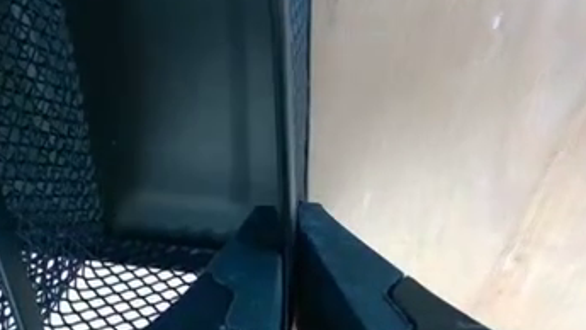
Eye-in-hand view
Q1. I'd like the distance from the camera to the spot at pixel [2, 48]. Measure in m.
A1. 0.116 meters

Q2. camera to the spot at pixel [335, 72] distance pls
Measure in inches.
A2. 4.2 inches

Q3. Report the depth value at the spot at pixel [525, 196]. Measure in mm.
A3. 117 millimeters

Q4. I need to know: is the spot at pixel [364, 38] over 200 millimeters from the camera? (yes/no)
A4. no

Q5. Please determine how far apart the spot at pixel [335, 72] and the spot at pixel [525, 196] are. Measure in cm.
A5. 4.6 centimeters

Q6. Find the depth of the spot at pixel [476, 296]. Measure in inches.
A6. 5.2 inches

